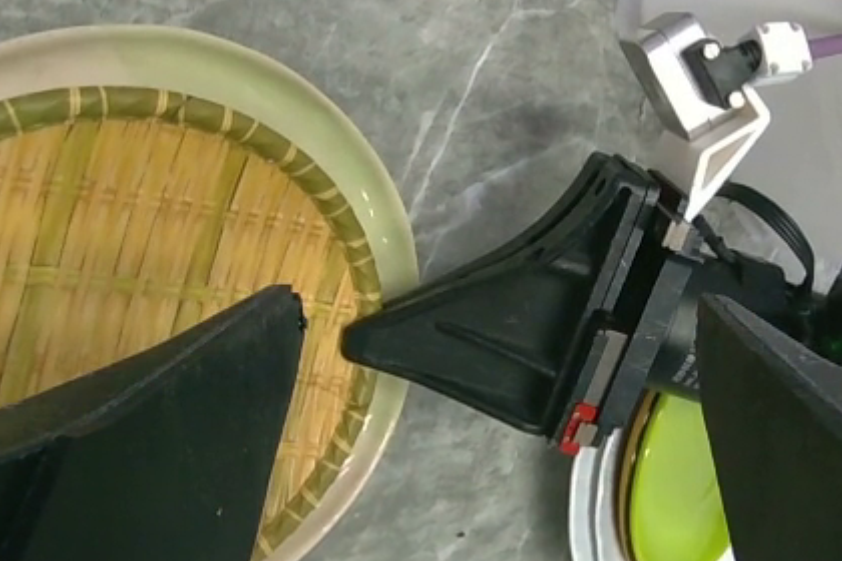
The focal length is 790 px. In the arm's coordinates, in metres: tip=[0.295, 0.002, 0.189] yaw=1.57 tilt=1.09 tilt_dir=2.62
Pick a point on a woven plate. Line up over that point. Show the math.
Woven plate: at (75, 225)
Spot straight below the gripper: (188, 264)
Offset right in the picture ≈ -0.035 m
Offset up in the picture ≈ 0.014 m
Picture right, in the arm's axes = (cos(yaw), sin(yaw)) = (cos(1.57), sin(1.57)) = (0.001, 1.000)
Picture up, in the arm's axes = (-sin(yaw), cos(yaw)) = (-1.000, 0.001)
Move = offset right · picture right + offset up · picture up = -0.035 · (0.001, 1.000) + 0.014 · (-1.000, 0.001) = (-0.014, -0.035) m
New position = tip + move = (0.295, 0.002) + (-0.014, -0.035) = (0.281, -0.033) m
Distance to move = √((-0.014)² + (-0.035)²) = 0.038 m
Lined up to begin with (within 0.02 m)? 0.038 ≥ 0.02, so no
